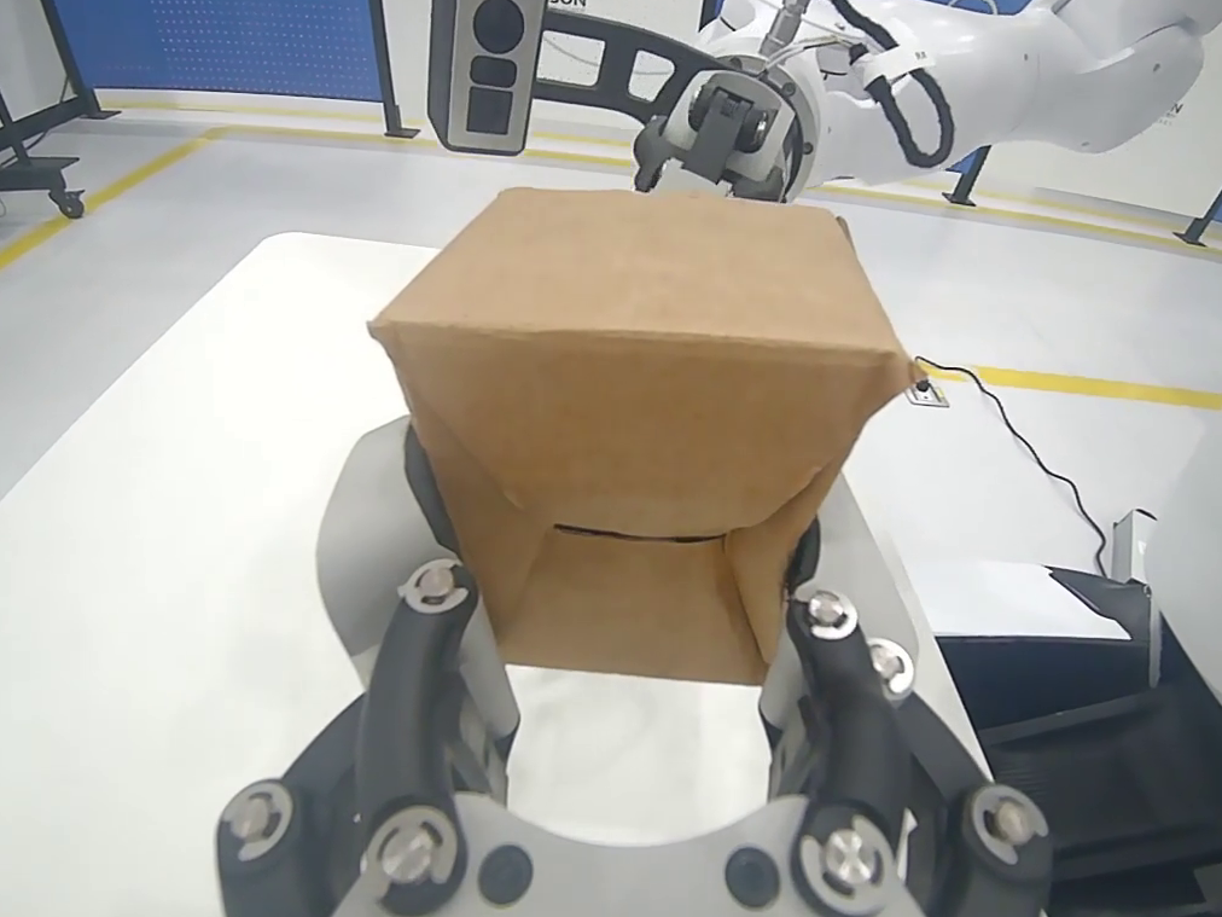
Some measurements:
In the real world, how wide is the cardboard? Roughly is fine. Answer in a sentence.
From the image, the width of the cardboard is estimated at 3 inches.
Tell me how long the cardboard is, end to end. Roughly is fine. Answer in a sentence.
The maximum extent of the cardboard is roughly 4 inches.
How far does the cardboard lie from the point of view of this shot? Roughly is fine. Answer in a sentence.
In this image, the depth of the cardboard is roughly 3 inches.
